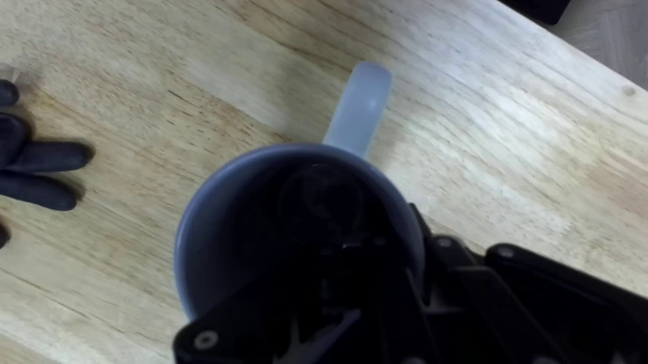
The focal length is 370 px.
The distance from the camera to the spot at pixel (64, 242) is 28.0 centimeters.
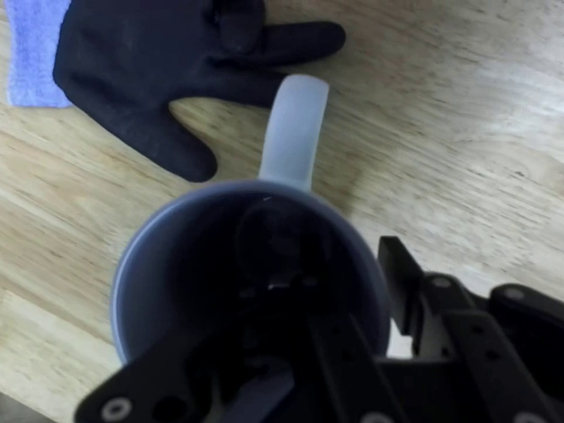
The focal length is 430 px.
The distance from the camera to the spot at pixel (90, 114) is 23.8 centimeters.
